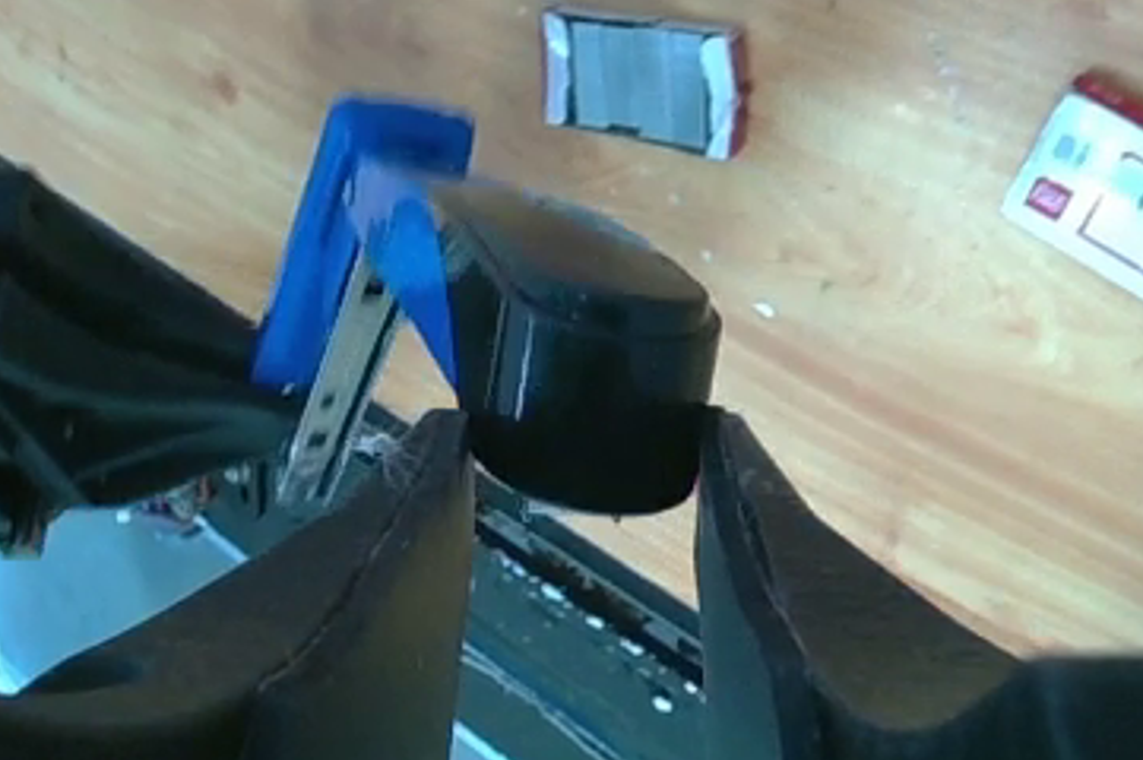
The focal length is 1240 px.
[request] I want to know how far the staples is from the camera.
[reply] 15.1 inches
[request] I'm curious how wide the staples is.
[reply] 1.5 inches
